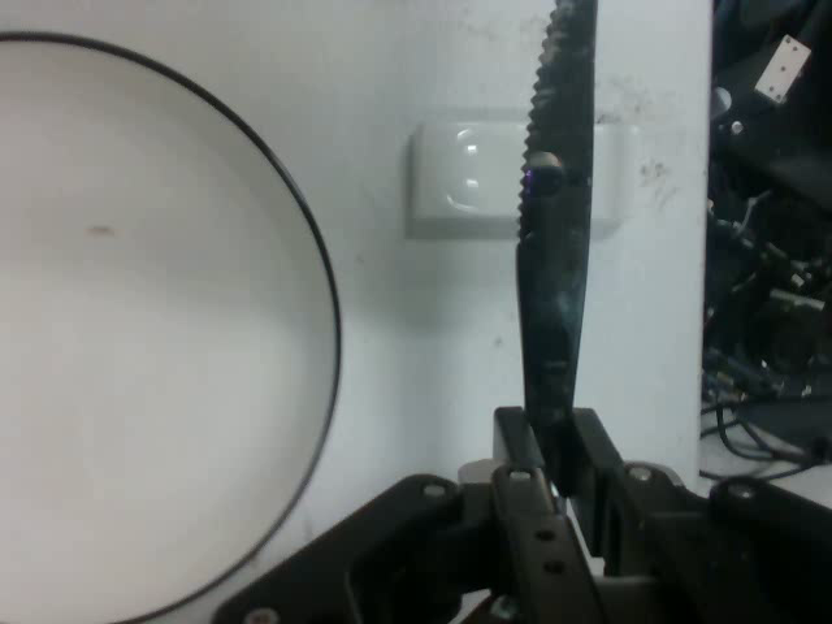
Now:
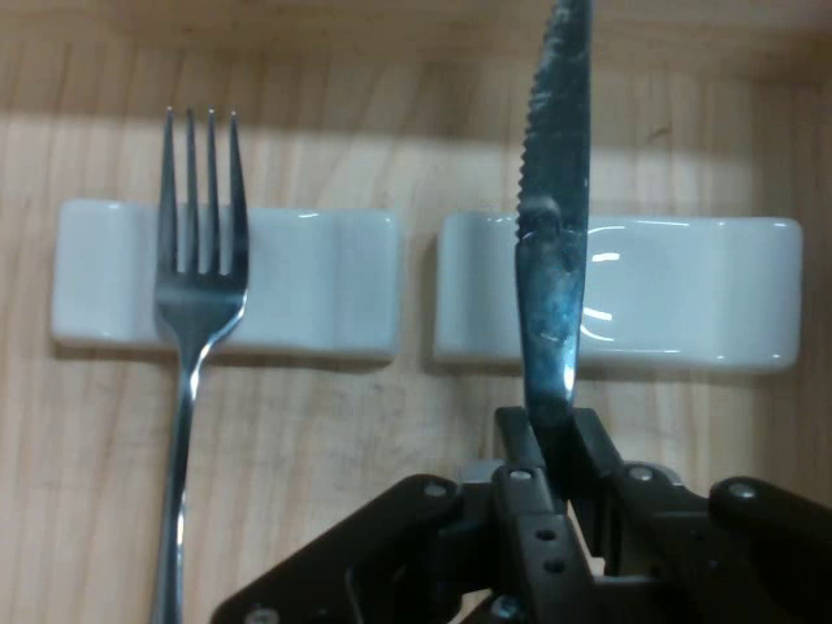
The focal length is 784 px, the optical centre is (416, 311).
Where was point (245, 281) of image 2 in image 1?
out of view
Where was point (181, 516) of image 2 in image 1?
out of view
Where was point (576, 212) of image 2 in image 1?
moved
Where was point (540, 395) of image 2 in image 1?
moved
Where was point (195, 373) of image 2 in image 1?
out of view
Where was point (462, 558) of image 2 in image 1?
moved
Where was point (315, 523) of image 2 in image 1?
out of view
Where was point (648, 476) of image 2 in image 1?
on the gripper
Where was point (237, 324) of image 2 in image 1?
out of view
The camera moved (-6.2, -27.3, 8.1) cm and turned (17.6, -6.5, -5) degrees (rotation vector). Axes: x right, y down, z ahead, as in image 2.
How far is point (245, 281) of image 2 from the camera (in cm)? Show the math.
Same point in image 1: out of view, so can't triangulate
Estimated depth ≈ 23.5 cm
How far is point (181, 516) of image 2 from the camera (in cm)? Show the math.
Same point in image 1: out of view, so can't triangulate
Estimated depth ≈ 23.0 cm
